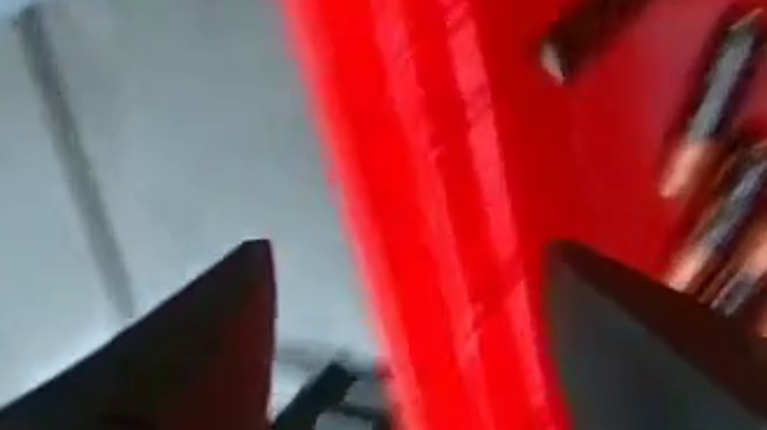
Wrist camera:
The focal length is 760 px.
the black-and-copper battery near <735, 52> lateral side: Right.
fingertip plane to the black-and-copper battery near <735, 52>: 9.1 centimeters.
